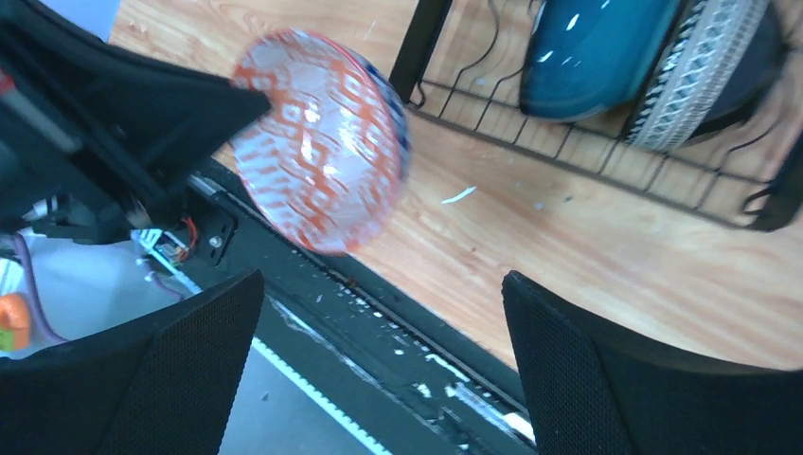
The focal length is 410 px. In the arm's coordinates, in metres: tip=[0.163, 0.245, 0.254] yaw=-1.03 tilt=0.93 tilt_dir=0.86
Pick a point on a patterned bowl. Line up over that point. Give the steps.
Patterned bowl: at (322, 154)
Spot straight below the gripper: (498, 246)
Gap right in the picture ≈ -0.067 m
Gap up in the picture ≈ 0.060 m
Picture right, in the arm's axes = (cos(yaw), sin(yaw)) = (cos(-1.03), sin(-1.03)) = (0.515, -0.857)
Picture up, in the arm's axes = (-sin(yaw), cos(yaw)) = (0.857, 0.515)
Move = gap right × picture right + gap up × picture up = -0.067 × (0.515, -0.857) + 0.060 × (0.857, 0.515) = (0.017, 0.088) m
Goal = tip + move = (0.163, 0.245) + (0.017, 0.088) = (0.180, 0.333) m
Length of the move = √(0.017² + 0.088²) = 0.090 m
Lined up before the move (within 0.02 m)? 0.090 ≥ 0.02, so no
